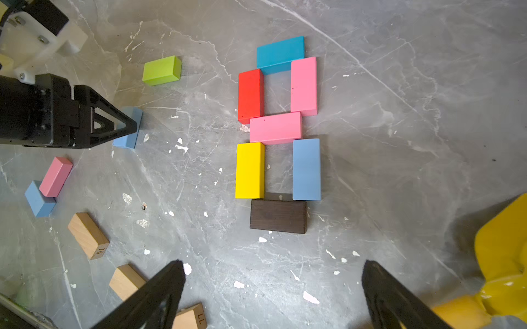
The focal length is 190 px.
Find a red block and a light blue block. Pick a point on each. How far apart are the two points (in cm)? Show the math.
Red block: at (249, 79), depth: about 22.9 cm
Light blue block: at (306, 147), depth: about 19.5 cm
Difference across the image: about 10.3 cm
Depth difference = 22.9 - 19.5 = 3.4 cm
Total distance = sqrt(difference across the image^2 + depth difference^2) = sqrt(10.3^2 + 3.4^2) = 10.8 cm
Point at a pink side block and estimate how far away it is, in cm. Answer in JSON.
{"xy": [61, 166], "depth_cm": 30.7}
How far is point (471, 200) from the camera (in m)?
0.161
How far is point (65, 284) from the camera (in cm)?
28.1
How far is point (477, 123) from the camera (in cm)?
16.8
